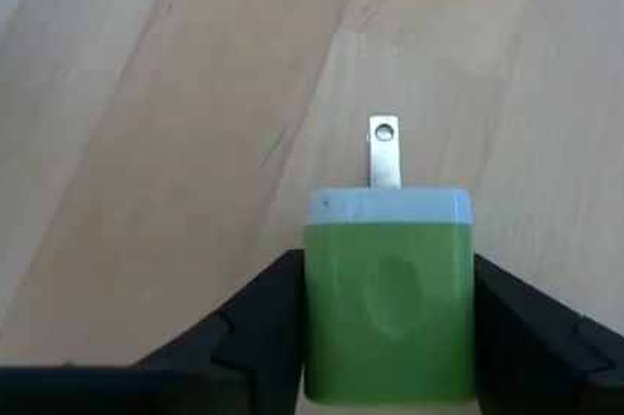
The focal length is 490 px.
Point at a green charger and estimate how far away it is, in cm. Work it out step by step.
Position in the image: (388, 253)
Edges: (305, 260), (472, 260)
Size in pixels = 472 − 305 = 167 px
True size ≈ 3.0 cm
Depth = focal length × true size / size in pixels = 490 × 3.0 / 167 = 8.8 cm
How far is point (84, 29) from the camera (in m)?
0.123
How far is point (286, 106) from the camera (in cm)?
12.2
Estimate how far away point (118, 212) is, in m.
0.115
